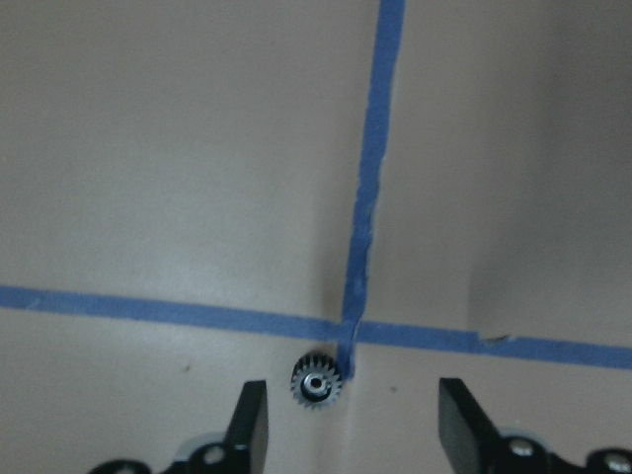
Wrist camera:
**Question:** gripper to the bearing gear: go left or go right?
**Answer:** left

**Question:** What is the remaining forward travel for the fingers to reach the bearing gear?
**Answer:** 3.7 centimetres

